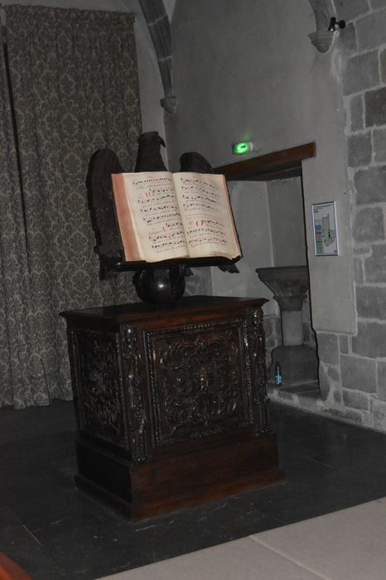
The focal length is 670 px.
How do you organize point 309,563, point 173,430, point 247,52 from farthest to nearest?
point 247,52 → point 173,430 → point 309,563

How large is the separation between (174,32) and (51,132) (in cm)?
138

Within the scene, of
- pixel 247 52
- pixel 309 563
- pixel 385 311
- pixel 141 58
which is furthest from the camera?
pixel 141 58

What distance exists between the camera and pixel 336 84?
4125mm

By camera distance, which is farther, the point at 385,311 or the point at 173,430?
the point at 385,311

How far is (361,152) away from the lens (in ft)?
13.2

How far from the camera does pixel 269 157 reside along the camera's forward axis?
476 centimetres

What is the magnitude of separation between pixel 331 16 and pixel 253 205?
190 centimetres

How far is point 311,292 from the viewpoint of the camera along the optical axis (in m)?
4.56

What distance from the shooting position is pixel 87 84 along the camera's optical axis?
565cm

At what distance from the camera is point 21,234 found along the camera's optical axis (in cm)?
544

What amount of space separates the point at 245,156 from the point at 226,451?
102 inches

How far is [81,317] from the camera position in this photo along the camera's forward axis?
126 inches

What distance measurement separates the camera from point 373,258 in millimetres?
4047

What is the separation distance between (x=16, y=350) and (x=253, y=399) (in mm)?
2801

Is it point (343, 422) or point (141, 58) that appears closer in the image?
point (343, 422)

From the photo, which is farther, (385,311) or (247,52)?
(247,52)

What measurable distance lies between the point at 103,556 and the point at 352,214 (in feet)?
8.30

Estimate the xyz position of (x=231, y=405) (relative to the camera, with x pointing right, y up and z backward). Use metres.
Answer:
(0.18, -0.55, -3.20)

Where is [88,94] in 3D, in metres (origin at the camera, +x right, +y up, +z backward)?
(-0.88, 1.64, -5.66)

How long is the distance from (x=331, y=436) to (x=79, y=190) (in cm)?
294

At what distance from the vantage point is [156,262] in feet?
9.46

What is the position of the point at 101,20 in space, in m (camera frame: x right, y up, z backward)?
(-0.78, 2.29, -5.71)
